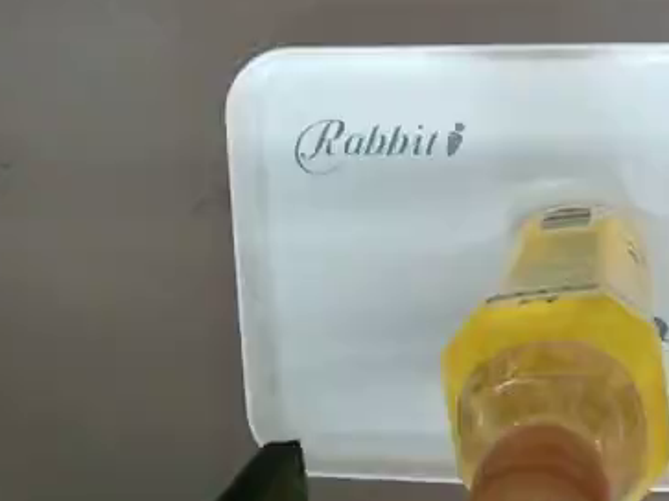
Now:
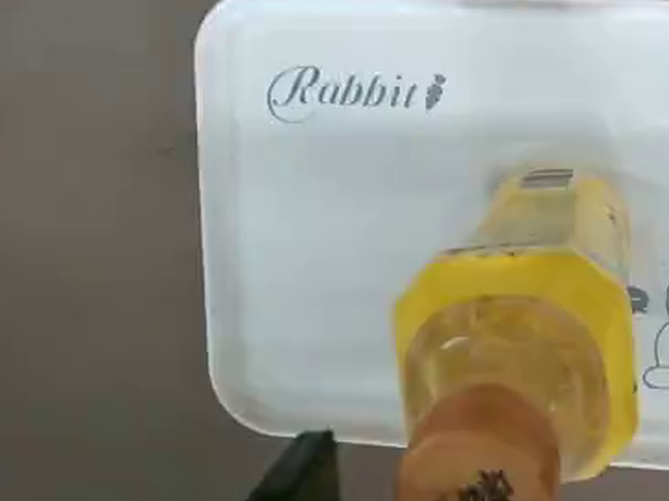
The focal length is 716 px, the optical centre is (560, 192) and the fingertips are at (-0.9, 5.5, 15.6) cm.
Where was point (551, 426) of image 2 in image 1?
[600, 459]
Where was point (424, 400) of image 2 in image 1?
[481, 441]
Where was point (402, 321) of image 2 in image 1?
[452, 368]
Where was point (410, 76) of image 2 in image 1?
[430, 125]
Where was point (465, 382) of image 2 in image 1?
[518, 423]
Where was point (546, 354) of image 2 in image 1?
[590, 393]
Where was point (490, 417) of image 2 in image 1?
[546, 455]
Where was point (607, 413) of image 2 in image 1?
[646, 444]
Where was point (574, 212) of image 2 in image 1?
[598, 252]
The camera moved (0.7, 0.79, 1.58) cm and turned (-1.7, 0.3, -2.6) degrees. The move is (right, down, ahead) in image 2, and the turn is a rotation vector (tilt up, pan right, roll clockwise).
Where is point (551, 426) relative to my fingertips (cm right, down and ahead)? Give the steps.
In image 1: (600, 459)
Lens distortion: small
With the camera's turn undone = (600, 459) rotated by (1.7, -0.3, 2.6) degrees = (584, 436)
Disparity in x = 584 − 551 = 33 px
Pixels from centre = 584 − 560 = 24 px
Depth = (focal length × move right − pixels from centre × move ahead) ÷ disparity = (716 × 0.7 − 24 × 1.58) ÷ 33 = (501.2 − 37.92) ÷ 33 = 463.28 ÷ 33 = 14.0 cm
Right of the camera = (x − centre x) × depth ÷ focal length = (551 − 560) × 14.0 ÷ 716 = -0.2 cm
Down from the camera = (y − centre y) × depth ÷ focal length = (426 − 192) × 14.0 ÷ 716 = 4.6 cm
From the fingertips = (right, down, depth) − fingertips = (-0.2, 4.6, 14.0) − (-0.9, 5.5, 15.6) = (0.7, -0.9, -1.6) cm
Would closing now pinch that exact spot? maybe
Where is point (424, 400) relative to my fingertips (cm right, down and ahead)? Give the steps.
In image 1: (481, 441)
Lens distortion: small
With the camera's turn undone = (481, 441) rotated by (1.7, -0.3, 2.6) degrees = (467, 414)
Disparity in x = 467 − 424 = 43 px
Pixels from centre = 467 − 560 = -93 px
Depth = (focal length × move right − pixels from centre × move ahead) ÷ disparity = (716 × 0.7 − (-93) × 1.58) ÷ 43 = (501.2 − (-146.94)) ÷ 43 = 648.14 ÷ 43 = 15.1 cm
Right of the camera = (x − centre x) × depth ÷ focal length = (424 − 560) × 15.1 ÷ 716 = -2.9 cm
Down from the camera = (y − centre y) × depth ÷ focal length = (400 − 192) × 15.1 ÷ 716 = 4.4 cm
From the fingertips = (right, down, depth) − fingertips = (-2.9, 4.4, 15.1) − (-0.9, 5.5, 15.6) = (-2.0, -1.1, -0.5) cm
Would closing now pinch that exact spot? maybe
